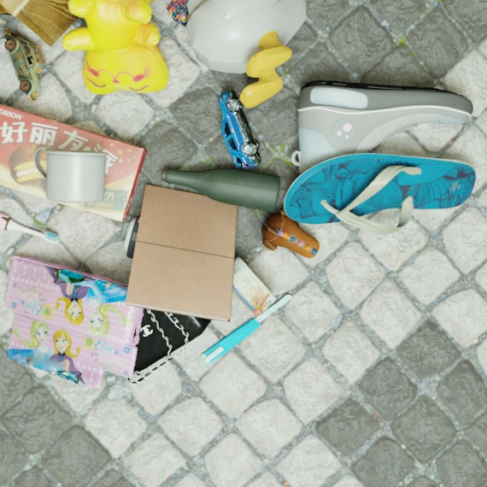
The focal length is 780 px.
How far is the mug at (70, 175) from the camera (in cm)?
108.3
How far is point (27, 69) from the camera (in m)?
1.126
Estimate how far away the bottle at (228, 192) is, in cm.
115.8
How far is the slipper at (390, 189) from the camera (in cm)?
112.9
